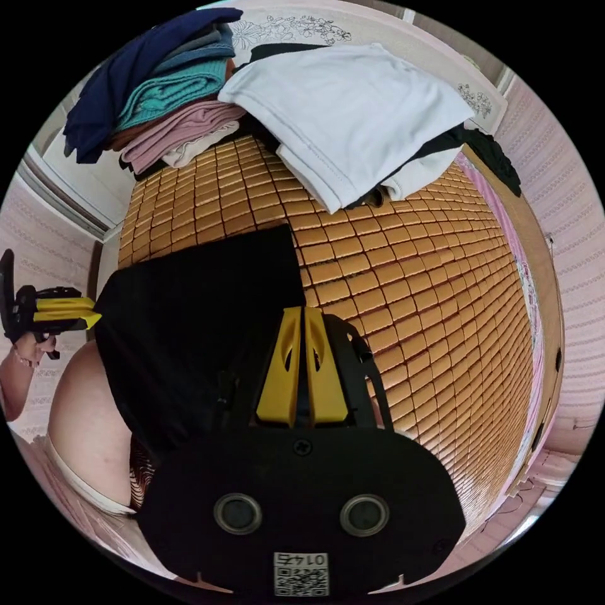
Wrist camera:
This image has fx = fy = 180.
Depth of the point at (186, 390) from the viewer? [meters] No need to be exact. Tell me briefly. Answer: Looking through the camera, the point at (186, 390) is about 0.15 m away.
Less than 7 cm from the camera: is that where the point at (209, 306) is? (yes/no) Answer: No.
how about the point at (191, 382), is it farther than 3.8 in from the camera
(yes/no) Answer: Yes.
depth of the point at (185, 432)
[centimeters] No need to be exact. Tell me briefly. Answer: From where the picture was taken, the point at (185, 432) is about 14 cm away.
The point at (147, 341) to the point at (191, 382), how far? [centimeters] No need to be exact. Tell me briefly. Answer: The real-world distance between the point at (147, 341) and the point at (191, 382) is approximately 7 cm.
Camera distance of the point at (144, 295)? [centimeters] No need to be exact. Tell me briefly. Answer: In camera coordinates, the point at (144, 295) has a depth of 16 cm.
